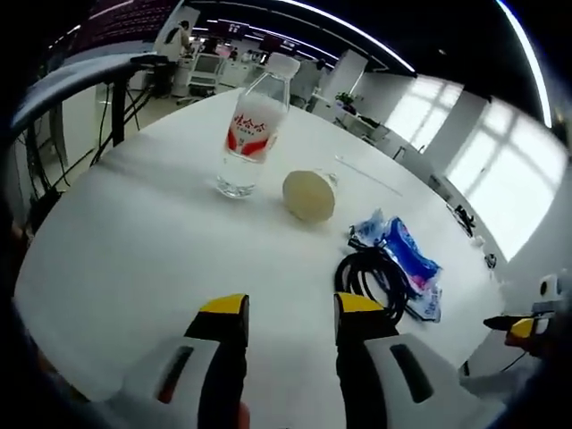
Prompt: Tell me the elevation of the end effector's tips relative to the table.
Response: The tips are 2.0 inches up.

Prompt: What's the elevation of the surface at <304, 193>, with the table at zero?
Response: It's 1.6 inches up.

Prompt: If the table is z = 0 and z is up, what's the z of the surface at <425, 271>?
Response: Its height is 1.3 inches.

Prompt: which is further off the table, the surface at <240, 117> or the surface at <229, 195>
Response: The surface at <240, 117> is higher.

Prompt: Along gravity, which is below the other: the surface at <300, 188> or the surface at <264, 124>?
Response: It's the surface at <300, 188>.

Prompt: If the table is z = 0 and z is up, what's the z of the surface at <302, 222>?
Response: It's 0.0 inches up.

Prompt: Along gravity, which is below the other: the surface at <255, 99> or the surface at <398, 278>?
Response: It's the surface at <398, 278>.

